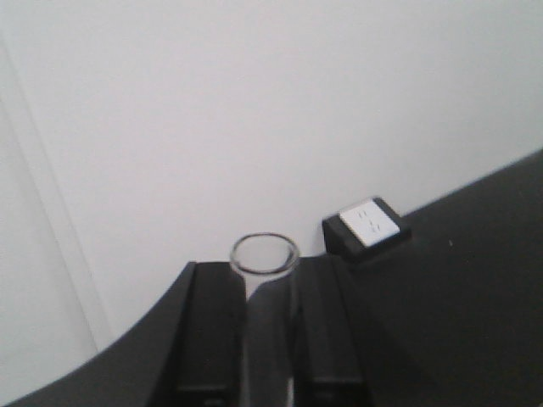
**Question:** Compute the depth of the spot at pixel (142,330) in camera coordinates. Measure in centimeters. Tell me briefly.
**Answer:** 8.3 cm, roughly.

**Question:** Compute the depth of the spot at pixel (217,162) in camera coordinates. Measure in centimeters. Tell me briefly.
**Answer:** 69.5 cm, roughly.

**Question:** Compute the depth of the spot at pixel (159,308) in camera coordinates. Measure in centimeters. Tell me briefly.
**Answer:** 9.3 cm, roughly.

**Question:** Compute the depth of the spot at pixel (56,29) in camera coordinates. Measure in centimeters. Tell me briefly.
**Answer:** 54.9 cm, roughly.

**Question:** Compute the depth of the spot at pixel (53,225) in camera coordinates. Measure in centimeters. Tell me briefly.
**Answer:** 58.7 cm, roughly.

